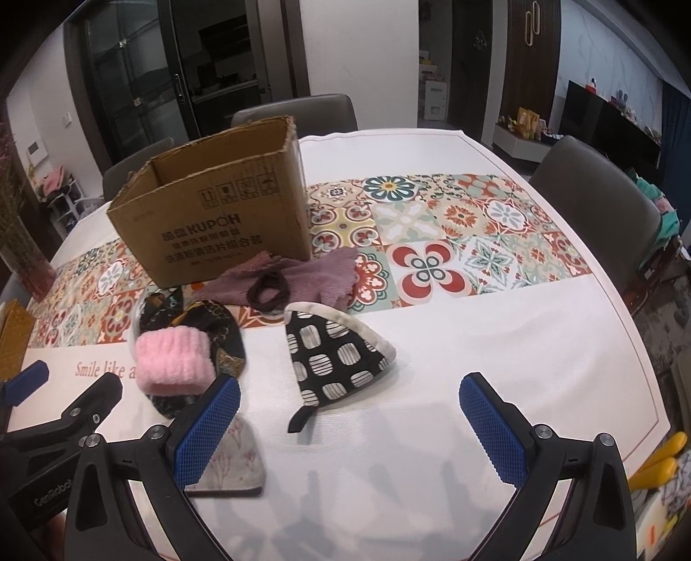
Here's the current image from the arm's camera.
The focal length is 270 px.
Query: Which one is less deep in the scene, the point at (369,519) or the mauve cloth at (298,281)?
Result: The point at (369,519)
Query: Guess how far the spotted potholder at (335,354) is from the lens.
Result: 20.9cm
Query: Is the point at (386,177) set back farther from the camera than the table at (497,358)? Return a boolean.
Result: True
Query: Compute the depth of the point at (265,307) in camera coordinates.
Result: 27.1cm
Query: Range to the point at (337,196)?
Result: 42.5cm
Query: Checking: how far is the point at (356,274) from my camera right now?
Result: 31.1cm
